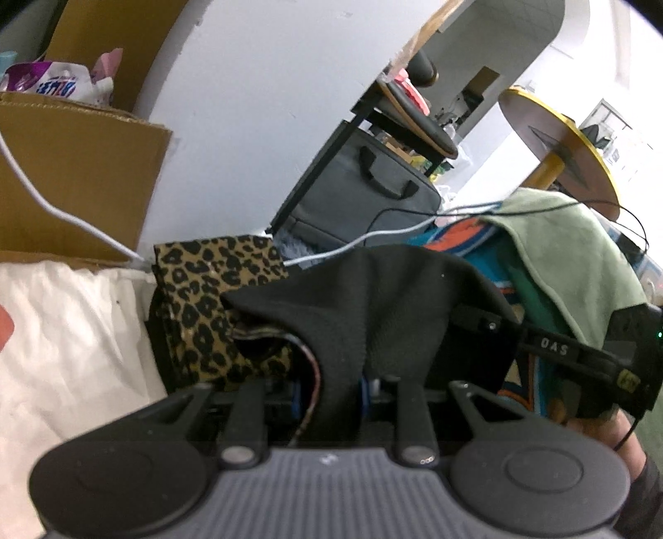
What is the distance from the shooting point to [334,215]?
71.1 centimetres

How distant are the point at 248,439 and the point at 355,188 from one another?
0.680 m

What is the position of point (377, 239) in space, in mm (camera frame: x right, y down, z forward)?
(120, -129, 768)

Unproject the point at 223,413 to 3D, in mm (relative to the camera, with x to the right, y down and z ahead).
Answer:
(-32, 37, 84)

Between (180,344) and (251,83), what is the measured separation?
287mm

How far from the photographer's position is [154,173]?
0.298 m

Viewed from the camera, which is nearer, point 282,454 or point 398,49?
point 282,454

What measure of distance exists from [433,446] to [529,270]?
0.320 metres

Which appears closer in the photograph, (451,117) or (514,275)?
(514,275)

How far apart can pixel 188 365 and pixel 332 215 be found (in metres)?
0.525

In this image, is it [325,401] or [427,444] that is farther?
[325,401]

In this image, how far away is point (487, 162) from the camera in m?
1.691

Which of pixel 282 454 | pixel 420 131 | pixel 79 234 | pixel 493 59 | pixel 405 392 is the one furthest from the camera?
pixel 493 59

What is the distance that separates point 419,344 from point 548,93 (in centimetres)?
217.5

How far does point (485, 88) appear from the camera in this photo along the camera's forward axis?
2.490 metres

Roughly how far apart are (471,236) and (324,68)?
27.2 centimetres

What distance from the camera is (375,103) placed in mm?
498

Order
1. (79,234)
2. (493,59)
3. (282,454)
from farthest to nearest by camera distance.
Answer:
(493,59)
(79,234)
(282,454)

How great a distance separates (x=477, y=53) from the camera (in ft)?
7.900

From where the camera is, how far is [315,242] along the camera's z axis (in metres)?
0.739

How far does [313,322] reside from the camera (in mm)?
118

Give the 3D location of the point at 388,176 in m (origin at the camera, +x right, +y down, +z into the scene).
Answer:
(0.137, -0.268, 0.680)

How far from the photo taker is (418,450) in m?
0.060
